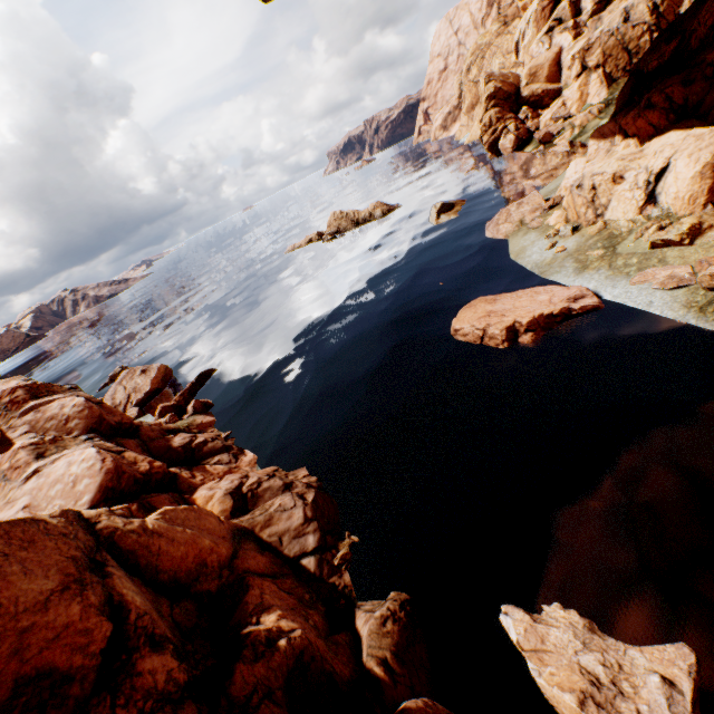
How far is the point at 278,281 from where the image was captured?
1513 inches

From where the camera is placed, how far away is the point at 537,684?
5918 millimetres

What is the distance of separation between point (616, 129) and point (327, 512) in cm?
2073

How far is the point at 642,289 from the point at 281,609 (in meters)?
14.4

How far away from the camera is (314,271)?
3522cm

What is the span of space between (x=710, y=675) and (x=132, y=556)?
925cm

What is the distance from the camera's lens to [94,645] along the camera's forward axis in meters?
4.26

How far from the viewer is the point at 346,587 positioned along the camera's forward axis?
8461mm

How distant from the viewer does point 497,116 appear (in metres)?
40.3

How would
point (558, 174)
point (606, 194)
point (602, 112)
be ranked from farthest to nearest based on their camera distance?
point (602, 112), point (558, 174), point (606, 194)

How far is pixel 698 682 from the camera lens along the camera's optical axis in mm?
5230

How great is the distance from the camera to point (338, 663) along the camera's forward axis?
638cm

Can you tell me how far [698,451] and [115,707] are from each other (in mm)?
10938

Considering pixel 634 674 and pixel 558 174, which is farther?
pixel 558 174

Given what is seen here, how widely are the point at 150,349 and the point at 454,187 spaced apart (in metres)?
37.3

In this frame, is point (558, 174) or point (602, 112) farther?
point (602, 112)

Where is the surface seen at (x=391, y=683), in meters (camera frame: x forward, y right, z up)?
(5.95, 0.57, -5.44)

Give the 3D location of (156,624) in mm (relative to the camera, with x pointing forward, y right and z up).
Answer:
(4785, -2684, -3581)

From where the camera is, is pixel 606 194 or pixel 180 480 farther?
pixel 606 194

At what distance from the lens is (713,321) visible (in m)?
10.1

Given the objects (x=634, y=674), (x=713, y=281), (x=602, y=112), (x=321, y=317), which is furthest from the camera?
(x=602, y=112)

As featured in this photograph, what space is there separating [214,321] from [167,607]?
3293 cm

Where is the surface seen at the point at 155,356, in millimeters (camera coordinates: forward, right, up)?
(34719, -19584, 54)
